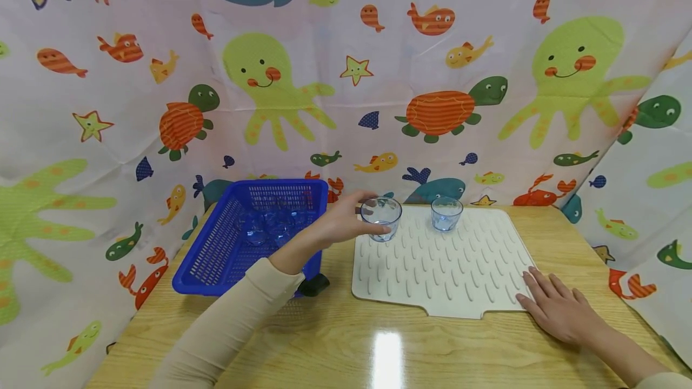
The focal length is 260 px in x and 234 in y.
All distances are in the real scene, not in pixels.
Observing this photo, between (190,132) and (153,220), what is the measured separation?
0.809 feet

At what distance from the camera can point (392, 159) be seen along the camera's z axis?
66.5cm

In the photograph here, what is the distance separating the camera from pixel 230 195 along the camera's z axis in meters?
0.682

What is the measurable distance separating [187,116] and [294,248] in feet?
1.603

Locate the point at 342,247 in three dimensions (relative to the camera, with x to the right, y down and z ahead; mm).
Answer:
(-5, 142, 637)

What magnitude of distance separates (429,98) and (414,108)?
0.039 m

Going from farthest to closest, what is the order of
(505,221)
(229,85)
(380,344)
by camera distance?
(505,221) → (229,85) → (380,344)

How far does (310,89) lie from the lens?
1.836 ft

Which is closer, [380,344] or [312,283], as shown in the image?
[312,283]

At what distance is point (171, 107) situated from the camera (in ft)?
1.858

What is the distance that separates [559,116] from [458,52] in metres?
0.271

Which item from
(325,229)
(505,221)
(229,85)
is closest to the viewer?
(325,229)

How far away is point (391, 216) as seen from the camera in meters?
0.508

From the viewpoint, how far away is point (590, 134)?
0.563 m

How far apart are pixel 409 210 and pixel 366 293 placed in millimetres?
294

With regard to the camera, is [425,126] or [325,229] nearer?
[325,229]

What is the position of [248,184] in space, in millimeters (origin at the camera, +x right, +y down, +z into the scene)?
(-266, -30, 723)

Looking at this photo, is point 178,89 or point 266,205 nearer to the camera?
point 178,89

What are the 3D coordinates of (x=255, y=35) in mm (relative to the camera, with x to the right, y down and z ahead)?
(-166, -331, 492)

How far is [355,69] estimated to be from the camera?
20.37 inches

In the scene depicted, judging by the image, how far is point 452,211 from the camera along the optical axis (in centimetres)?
65.7

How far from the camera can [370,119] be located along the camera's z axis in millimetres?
587

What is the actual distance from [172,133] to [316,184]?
1.149 ft
